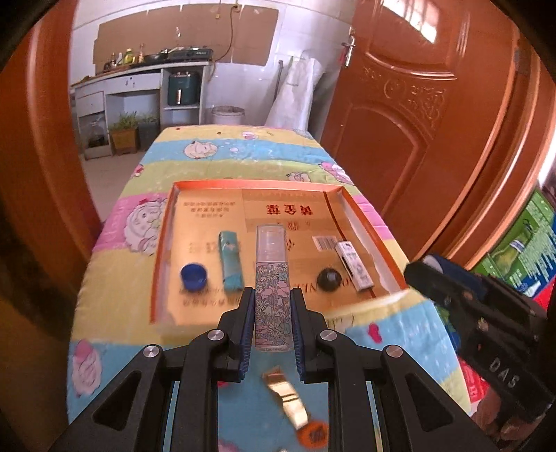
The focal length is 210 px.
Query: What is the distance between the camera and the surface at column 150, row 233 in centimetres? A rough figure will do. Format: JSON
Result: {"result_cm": 26}
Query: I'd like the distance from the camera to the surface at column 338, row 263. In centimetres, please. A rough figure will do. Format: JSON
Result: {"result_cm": 28}
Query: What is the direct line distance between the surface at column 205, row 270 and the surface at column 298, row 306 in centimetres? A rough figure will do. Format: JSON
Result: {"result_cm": 15}
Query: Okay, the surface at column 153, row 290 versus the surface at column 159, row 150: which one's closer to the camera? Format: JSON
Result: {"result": "surface at column 153, row 290"}
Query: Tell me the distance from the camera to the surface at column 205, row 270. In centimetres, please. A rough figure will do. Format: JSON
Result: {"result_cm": 22}
